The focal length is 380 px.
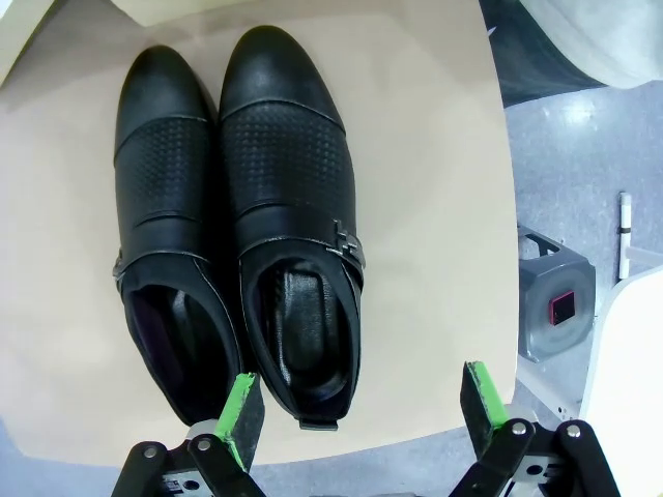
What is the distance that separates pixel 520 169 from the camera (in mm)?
1135

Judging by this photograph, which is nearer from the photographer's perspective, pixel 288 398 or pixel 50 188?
pixel 288 398

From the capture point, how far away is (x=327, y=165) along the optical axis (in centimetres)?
22.7

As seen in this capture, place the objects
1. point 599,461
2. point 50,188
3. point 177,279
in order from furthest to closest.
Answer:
point 50,188 > point 177,279 > point 599,461

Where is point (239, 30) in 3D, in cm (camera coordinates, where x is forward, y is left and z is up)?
(24.3, 6.1, 17.2)

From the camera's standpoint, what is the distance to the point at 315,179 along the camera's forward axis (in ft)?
0.723

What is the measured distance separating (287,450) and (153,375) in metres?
0.160

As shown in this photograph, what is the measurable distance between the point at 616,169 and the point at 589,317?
756 mm

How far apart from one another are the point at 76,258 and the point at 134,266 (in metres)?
0.135

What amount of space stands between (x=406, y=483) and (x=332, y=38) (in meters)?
1.593

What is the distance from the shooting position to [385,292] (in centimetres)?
28.3

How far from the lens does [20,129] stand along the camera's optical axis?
0.836 feet

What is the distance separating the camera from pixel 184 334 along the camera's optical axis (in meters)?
0.220

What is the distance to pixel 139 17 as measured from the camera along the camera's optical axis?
221 mm

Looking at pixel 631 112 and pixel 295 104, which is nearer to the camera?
pixel 295 104

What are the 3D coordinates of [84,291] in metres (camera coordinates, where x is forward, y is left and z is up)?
(0.284, 0.206, -0.027)

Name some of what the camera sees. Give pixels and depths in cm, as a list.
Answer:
- shoes (285,207): 20.9 cm

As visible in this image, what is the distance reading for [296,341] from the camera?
225mm
